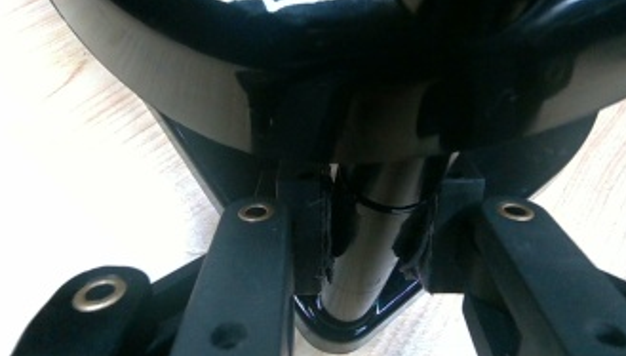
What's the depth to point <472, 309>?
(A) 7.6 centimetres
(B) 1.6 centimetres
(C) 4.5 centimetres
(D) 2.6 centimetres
(A) 7.6 centimetres
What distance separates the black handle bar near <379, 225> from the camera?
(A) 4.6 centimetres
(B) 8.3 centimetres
(B) 8.3 centimetres
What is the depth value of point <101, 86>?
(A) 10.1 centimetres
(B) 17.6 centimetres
(B) 17.6 centimetres
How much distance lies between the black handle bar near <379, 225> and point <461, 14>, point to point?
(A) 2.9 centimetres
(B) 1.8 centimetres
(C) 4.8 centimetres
(C) 4.8 centimetres
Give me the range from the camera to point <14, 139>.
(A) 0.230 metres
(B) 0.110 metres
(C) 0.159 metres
(C) 0.159 metres
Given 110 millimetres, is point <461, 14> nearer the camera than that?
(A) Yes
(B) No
(A) Yes
